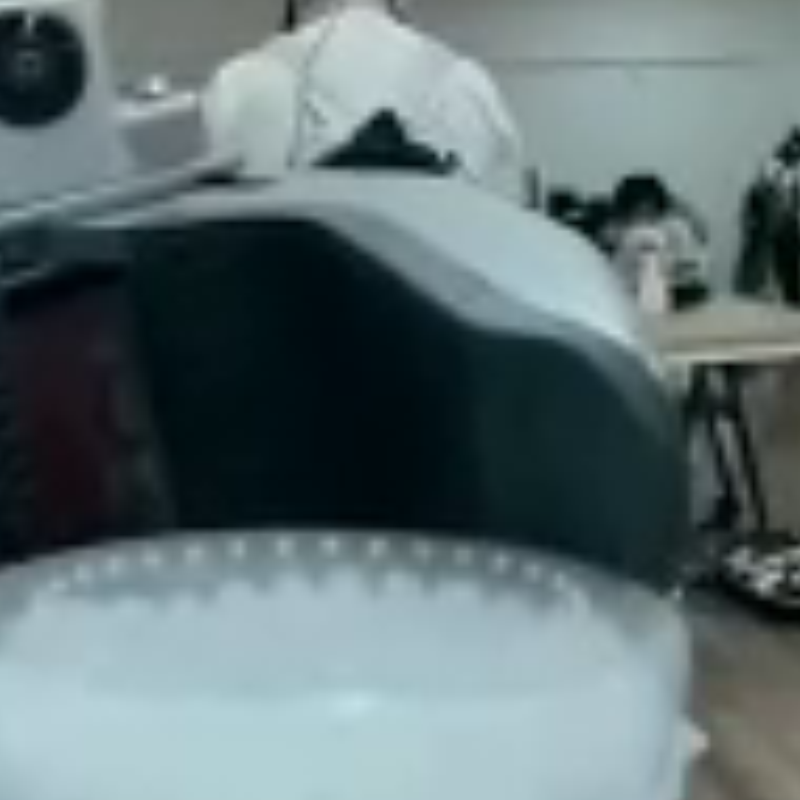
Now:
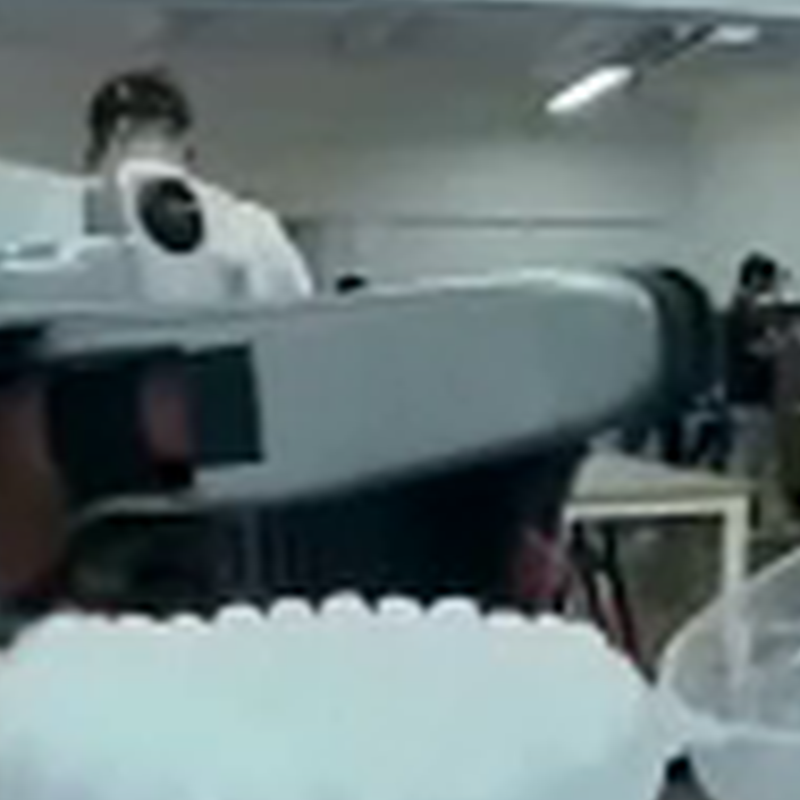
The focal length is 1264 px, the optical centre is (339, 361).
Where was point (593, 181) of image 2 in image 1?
[703, 17]
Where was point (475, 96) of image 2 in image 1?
out of view
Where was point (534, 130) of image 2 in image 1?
out of view
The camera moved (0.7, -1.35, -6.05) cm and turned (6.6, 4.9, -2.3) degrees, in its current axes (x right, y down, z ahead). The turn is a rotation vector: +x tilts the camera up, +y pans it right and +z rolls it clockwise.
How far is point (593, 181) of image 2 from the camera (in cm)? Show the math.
Same point in image 1: (703, 17)
Lens distortion: too large to triangulate
Estimated depth ≈ 628.7 cm
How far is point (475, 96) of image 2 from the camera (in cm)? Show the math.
Same point in image 1: out of view, so can't triangulate
Estimated depth ≈ 632.7 cm
